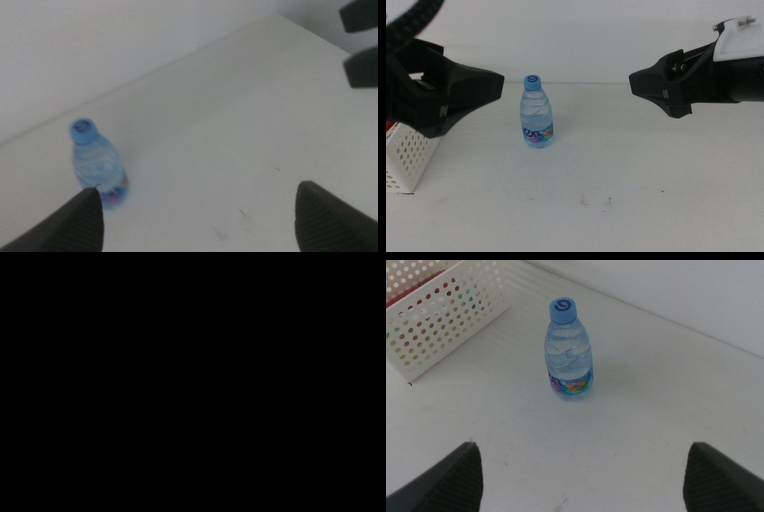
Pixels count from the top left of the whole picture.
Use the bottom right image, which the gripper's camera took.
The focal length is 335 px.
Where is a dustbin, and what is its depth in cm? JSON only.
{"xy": [440, 327], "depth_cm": 52.7}
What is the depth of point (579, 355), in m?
0.43
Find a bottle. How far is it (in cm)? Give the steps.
Pixel: (570, 352)
Endpoints: (545, 348), (590, 345)
Apparent span = sqrt((590 - 545)^2 + (348 - 345)^2) = 45 px
True span: about 5.9 cm
Distance from the camera = focal length * true span / apparent span = 335 * 5.9 / 45 = 43.9 cm
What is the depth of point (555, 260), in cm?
67.3
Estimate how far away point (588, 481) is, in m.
0.43
